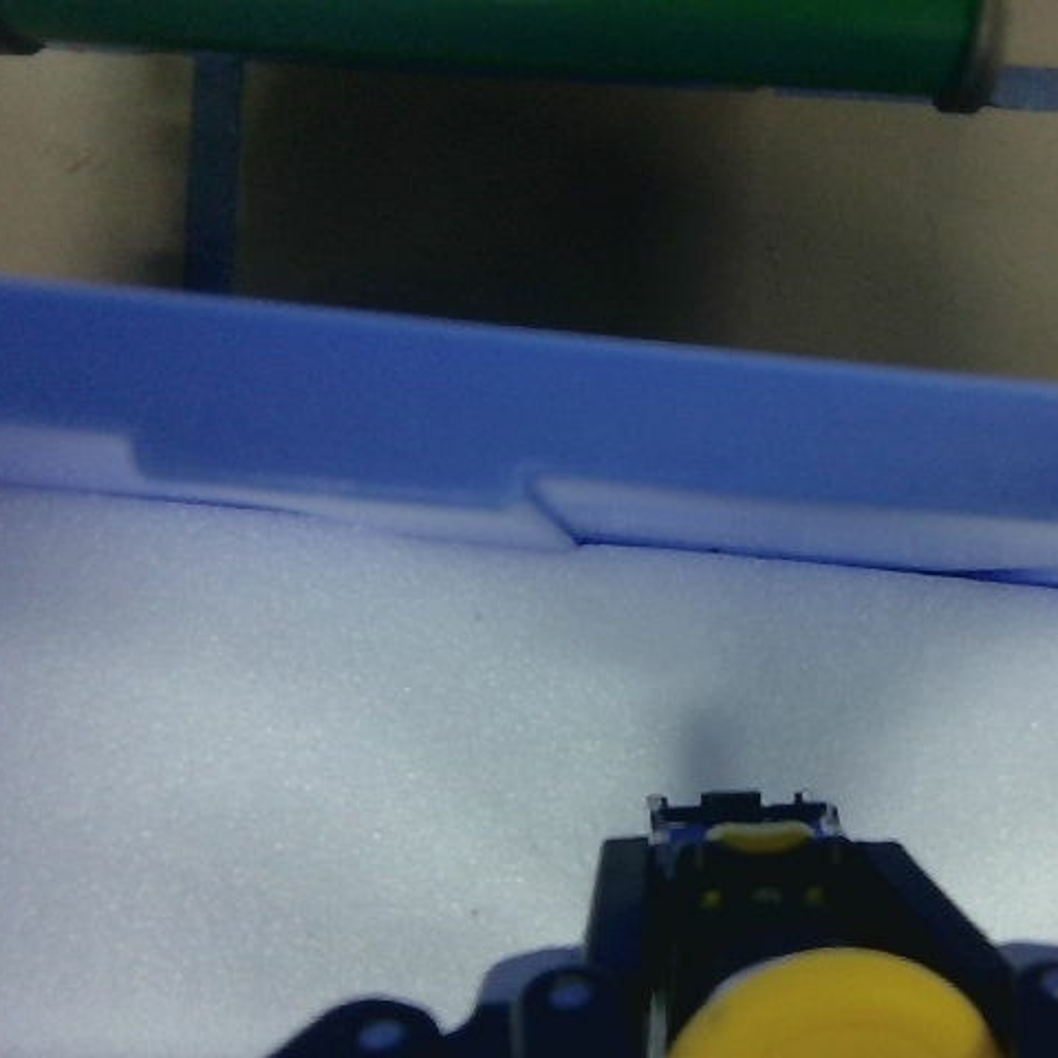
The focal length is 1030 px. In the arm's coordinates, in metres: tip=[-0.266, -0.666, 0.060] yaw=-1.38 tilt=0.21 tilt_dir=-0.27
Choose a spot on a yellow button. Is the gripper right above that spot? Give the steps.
Yellow button: pixel (832, 1001)
Spot straight below the gripper: (728, 849)
Error right in the picture ≈ 0.000 m
Error up in the picture ≈ 0.003 m
Picture right, in the arm's axes = (cos(yaw), sin(yaw)) = (cos(-1.38), sin(-1.38)) = (0.190, -0.982)
Picture up, in the arm's axes = (-sin(yaw), cos(yaw)) = (0.982, 0.190)
Move = error right × picture right + error up × picture up = 0.000 × (0.190, -0.982) + 0.003 × (0.982, 0.190) = (0.003, 0.001) m
Goal = tip + move = (-0.266, -0.666) + (0.003, 0.001) = (-0.263, -0.665) m
Length of the move = √(0.003² + 0.001²) = 0.003 m
Lined up (within 0.02 m)? 0.003 < 0.02, so yes
